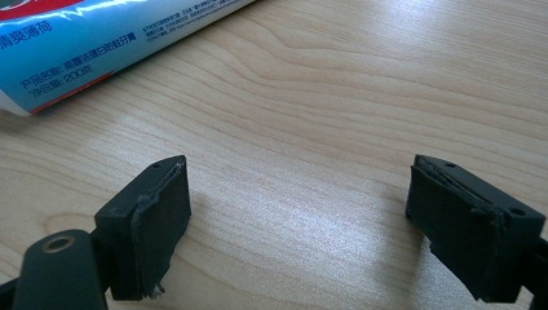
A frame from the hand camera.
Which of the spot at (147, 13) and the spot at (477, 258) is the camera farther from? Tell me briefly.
Probably the spot at (147, 13).
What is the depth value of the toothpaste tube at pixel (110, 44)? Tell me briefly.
Somewhere near 118 millimetres.
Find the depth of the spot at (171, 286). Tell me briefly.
I'd say 93 millimetres.
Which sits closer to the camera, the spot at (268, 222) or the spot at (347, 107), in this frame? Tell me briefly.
It's the spot at (268, 222).
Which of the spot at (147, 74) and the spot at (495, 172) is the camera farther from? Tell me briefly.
Looks like the spot at (147, 74).
